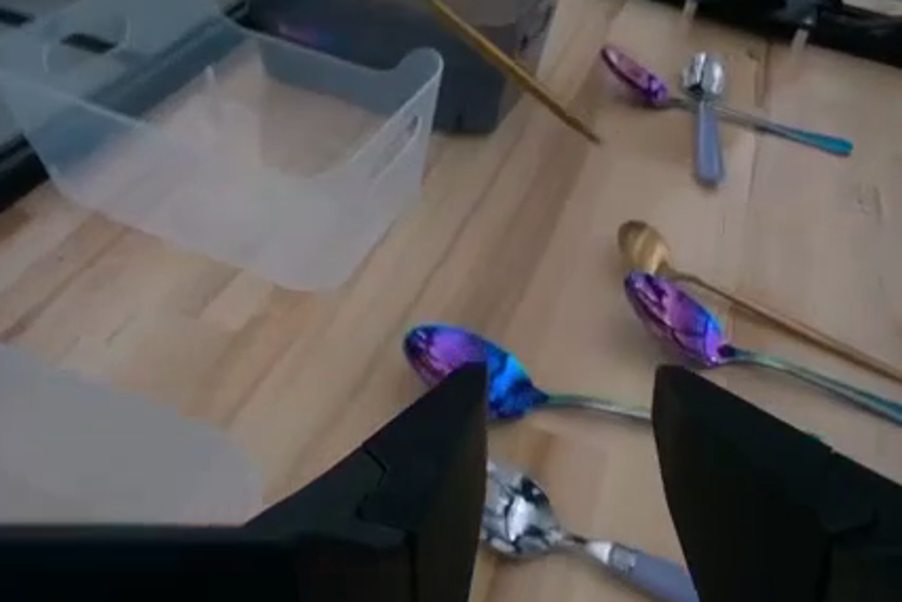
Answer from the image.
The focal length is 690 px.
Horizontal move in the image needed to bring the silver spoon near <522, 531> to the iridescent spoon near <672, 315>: right.
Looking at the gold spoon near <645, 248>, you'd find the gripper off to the left in this shot.
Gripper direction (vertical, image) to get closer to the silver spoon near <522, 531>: down.
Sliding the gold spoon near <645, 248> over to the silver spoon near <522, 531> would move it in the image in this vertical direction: down.
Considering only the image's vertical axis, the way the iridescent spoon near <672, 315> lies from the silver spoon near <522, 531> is up.
